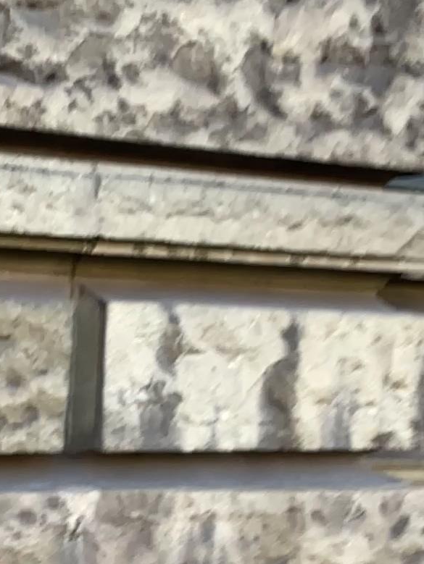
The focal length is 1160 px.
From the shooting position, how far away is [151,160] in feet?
6.27

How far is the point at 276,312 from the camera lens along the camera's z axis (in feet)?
6.66

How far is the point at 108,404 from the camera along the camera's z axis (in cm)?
189

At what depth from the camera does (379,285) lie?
238 centimetres

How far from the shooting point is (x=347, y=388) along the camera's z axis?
2.07m

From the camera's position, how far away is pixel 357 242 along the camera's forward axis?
6.70 ft

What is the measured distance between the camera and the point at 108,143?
1.88m

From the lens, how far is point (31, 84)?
1.82 metres

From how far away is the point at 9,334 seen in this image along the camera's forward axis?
180 centimetres
